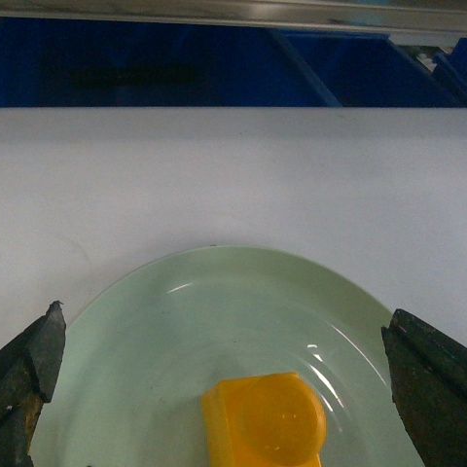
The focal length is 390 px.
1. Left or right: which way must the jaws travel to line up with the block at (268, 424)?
right
